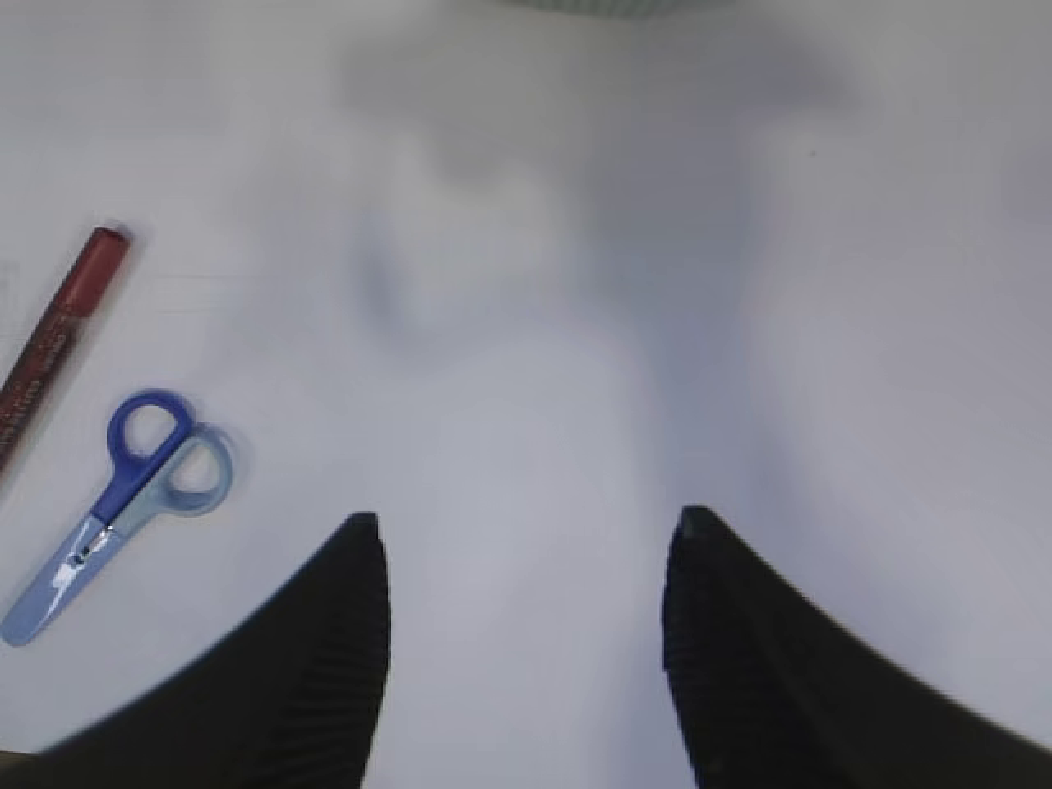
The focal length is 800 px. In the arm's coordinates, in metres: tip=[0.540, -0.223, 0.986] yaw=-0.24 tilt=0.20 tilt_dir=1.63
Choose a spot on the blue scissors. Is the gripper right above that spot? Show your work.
Blue scissors: pixel (114, 510)
Where the gripper would land: (540, 311)
Gap right in the image ≈ -0.165 m
Gap up in the image ≈ -0.078 m
Image right, in the arm's axes = (cos(yaw), sin(yaw)) = (cos(-0.24), sin(-0.24)) = (0.971, -0.238)
Image up, in the arm's axes = (-sin(yaw), cos(yaw)) = (0.238, 0.971)
Move = gap right × image right + gap up × image up = -0.165 × (0.971, -0.238) + (-0.078) × (0.238, 0.971) = (-0.179, -0.036) m
Target = tip + move = (0.540, -0.223) + (-0.179, -0.036) = (0.361, -0.259) m
Length of the move = √((-0.179)² + (-0.036)²) = 0.183 m
Lined up (within 0.02 m)? 0.183 ≥ 0.02, so no
